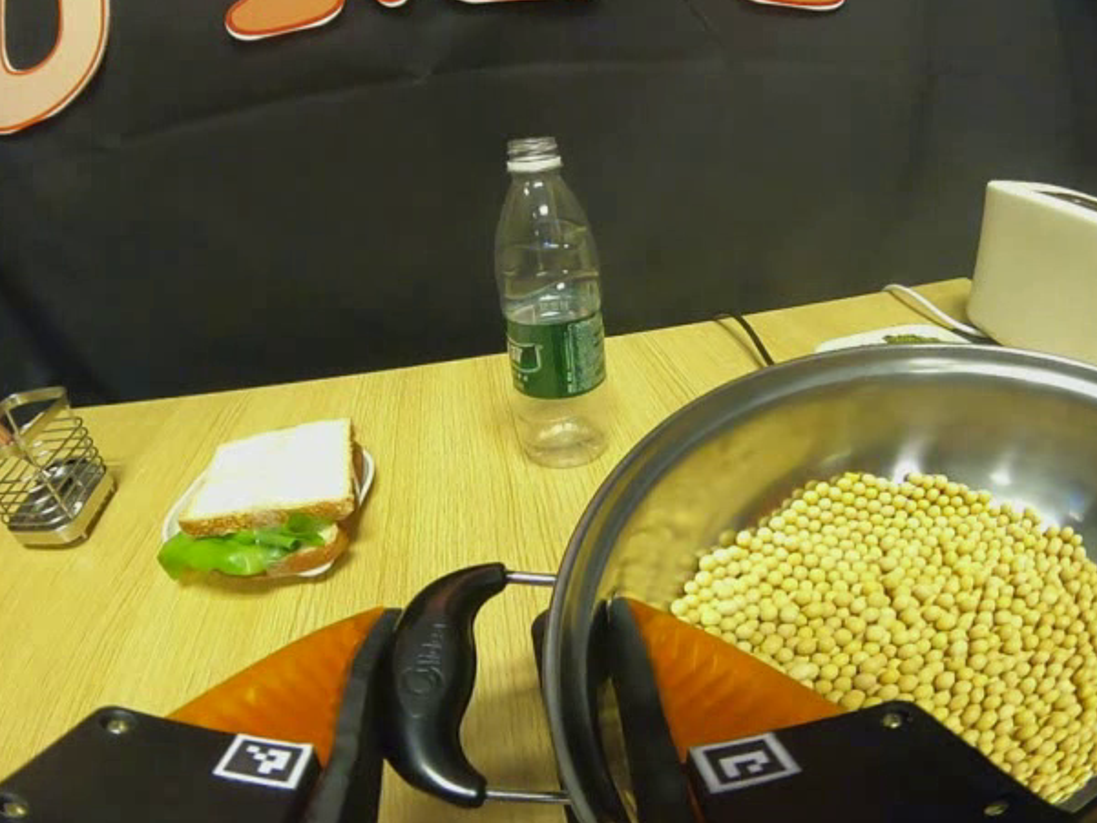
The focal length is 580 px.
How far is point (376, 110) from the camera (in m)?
0.491
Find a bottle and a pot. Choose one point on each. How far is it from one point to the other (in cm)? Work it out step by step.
Bottle: pixel (544, 247), depth: about 30.4 cm
Pot: pixel (683, 489), depth: about 17.2 cm
Difference in the image plane: about 11.3 cm
Depth difference = 30.4 - 17.2 = 13.2 cm
Distance = sqrt(difference in the image plane^2 + depth difference^2) = sqrt(11.3^2 + 13.2^2) = 17.4 cm
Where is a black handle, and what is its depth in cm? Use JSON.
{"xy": [431, 663], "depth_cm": 10.3}
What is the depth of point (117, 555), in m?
0.295
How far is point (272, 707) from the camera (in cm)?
7.8
